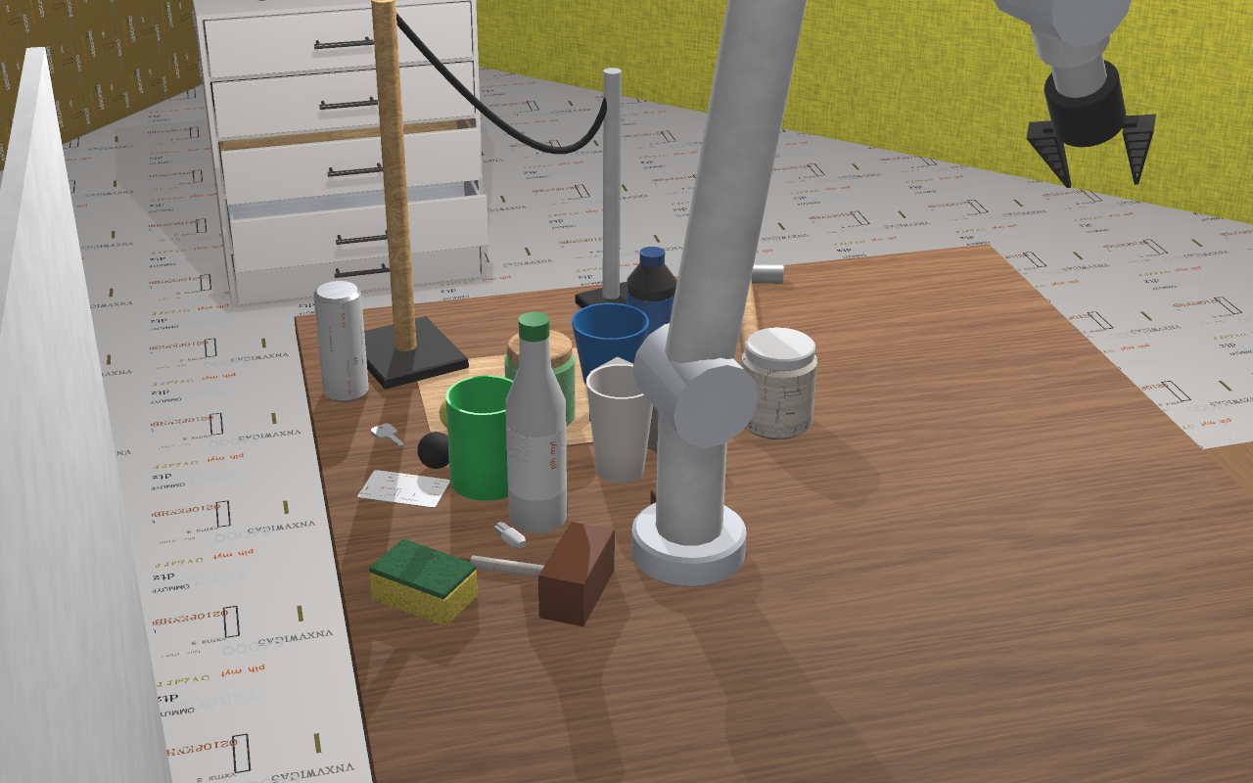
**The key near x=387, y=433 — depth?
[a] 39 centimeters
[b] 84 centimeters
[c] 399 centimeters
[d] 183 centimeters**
d

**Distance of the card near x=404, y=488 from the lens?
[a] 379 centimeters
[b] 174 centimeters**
b

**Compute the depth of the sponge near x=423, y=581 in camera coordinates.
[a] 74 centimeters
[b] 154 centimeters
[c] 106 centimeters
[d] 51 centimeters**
b

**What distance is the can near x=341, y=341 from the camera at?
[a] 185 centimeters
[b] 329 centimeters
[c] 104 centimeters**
a

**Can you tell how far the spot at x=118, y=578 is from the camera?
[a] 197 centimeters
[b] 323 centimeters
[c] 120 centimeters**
a

